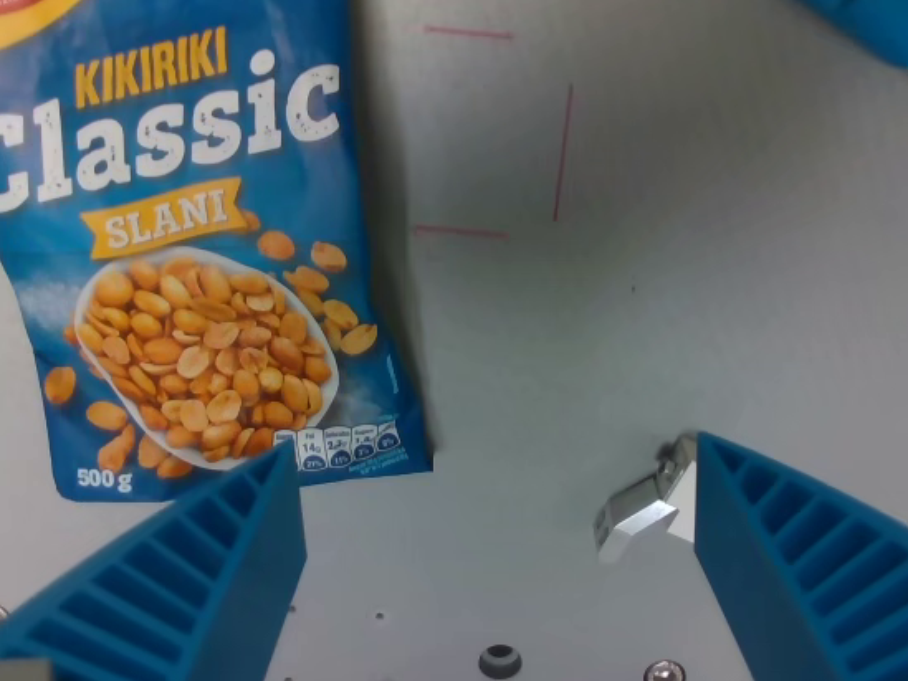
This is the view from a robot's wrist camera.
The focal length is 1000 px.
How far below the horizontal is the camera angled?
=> 68 deg
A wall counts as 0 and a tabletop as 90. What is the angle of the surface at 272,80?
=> 82 deg
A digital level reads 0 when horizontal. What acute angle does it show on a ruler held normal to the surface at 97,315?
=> 75 deg
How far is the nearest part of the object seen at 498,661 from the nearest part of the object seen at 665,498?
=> 67 millimetres
